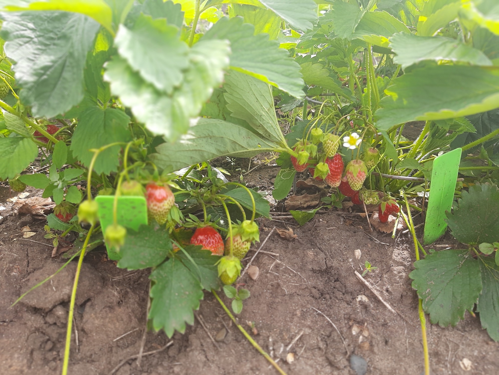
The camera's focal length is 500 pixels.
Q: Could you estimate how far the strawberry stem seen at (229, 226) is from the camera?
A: 15.3 inches
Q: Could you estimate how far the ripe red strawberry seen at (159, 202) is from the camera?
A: 14.0 inches
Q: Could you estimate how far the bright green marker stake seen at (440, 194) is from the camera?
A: 18.1 inches
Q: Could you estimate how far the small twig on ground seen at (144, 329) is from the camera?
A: 15.5 inches
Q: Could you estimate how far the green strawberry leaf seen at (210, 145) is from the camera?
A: 16.5 inches
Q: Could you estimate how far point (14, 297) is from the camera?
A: 16.0 inches
